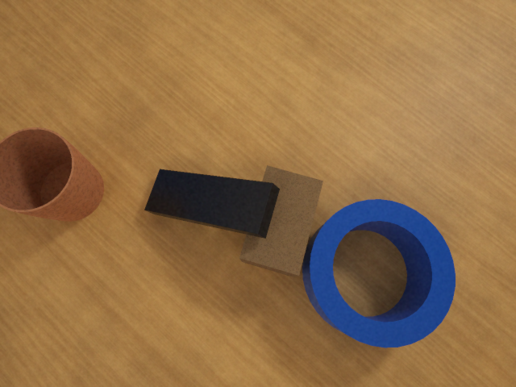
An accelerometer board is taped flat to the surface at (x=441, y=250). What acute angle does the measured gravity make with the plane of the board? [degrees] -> 90
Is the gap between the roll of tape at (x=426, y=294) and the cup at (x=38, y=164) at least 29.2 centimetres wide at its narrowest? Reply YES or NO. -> NO
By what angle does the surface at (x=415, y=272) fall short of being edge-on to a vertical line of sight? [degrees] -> 0
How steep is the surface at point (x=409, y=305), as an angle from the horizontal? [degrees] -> 90
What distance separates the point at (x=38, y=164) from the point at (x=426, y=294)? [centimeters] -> 34.6
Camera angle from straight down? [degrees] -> 14
